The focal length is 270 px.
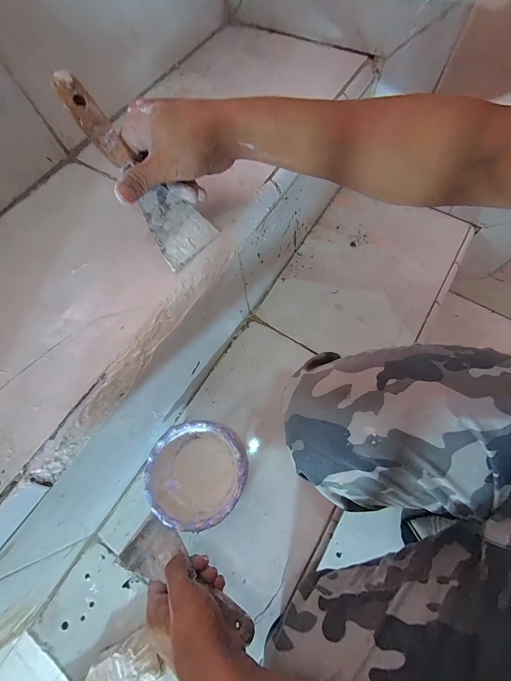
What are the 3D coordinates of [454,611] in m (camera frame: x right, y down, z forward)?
(0.190, 0.258, 0.255)

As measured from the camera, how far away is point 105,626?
34.2cm

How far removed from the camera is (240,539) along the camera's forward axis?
36.8 centimetres

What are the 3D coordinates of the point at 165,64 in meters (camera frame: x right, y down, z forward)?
(-0.141, -0.432, 0.420)

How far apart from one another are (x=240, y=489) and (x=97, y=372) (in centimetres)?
22.5

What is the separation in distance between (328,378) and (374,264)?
0.351 meters

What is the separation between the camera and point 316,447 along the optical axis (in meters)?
0.242

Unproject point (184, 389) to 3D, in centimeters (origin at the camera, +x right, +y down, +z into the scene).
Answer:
(-10.4, 7.2, 39.4)

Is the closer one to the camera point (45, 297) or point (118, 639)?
point (45, 297)

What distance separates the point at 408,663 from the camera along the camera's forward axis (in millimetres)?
238

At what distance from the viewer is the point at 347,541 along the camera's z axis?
1.726 feet

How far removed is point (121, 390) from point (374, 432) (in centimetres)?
24.2

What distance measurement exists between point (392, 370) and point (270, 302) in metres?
0.277

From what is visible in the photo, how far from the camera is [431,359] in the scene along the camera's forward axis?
10.59 inches

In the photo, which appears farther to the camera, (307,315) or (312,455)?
(307,315)

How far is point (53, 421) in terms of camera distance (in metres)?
0.244

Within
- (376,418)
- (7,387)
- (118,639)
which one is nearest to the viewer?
(376,418)

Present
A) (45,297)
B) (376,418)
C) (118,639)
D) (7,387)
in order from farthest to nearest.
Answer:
(118,639) → (45,297) → (7,387) → (376,418)

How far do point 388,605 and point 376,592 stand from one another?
0.042 ft

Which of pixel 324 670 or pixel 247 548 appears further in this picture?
pixel 247 548

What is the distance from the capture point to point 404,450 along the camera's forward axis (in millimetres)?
227

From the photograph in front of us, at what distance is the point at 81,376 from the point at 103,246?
0.512ft

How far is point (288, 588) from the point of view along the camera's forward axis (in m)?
0.350
